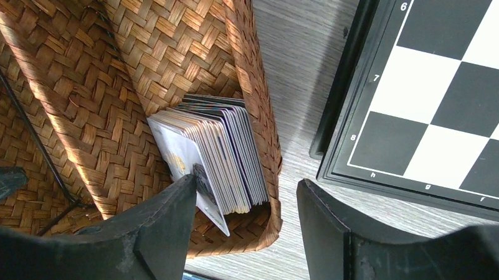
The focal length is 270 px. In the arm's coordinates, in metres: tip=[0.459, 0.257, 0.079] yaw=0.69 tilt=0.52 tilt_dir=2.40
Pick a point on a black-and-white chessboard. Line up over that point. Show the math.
Black-and-white chessboard: at (422, 149)
Going straight down, the gripper lands at: (246, 180)
Offset right in the image: about 0.103 m
Offset up in the image: about 0.013 m
Image right, in the arm's axes = (cos(yaw), sin(yaw)) = (cos(0.69), sin(0.69)) = (0.771, 0.637)
Image up, in the arm's axes = (-sin(yaw), cos(yaw)) = (-0.637, 0.771)
Move = offset right * image right + offset up * image up = 0.103 * (0.771, 0.637) + 0.013 * (-0.637, 0.771) = (0.071, 0.076) m
Goal = tip + move = (0.459, 0.257) + (0.071, 0.076) = (0.530, 0.333) m
Distance to move = sqrt(0.071^2 + 0.076^2) = 0.104 m
Lined up before moving (within 0.02 m)? 0.104 >= 0.02, so no
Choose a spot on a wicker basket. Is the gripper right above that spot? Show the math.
Wicker basket: at (104, 61)
Going straight down, the gripper lands at: (246, 180)
Offset right in the image: about -0.088 m
Offset up in the image: about 0.061 m
Image right, in the arm's axes = (cos(yaw), sin(yaw)) = (cos(0.69), sin(0.69)) = (0.771, 0.637)
Image up, in the arm's axes = (-sin(yaw), cos(yaw)) = (-0.637, 0.771)
Move = offset right * image right + offset up * image up = -0.088 * (0.771, 0.637) + 0.061 * (-0.637, 0.771) = (-0.107, -0.009) m
Goal = tip + move = (0.459, 0.257) + (-0.107, -0.009) = (0.352, 0.248) m
Distance to move = sqrt((-0.107)^2 + (-0.009)^2) = 0.107 m
Lined up (within 0.02 m)? 0.107 >= 0.02, so no
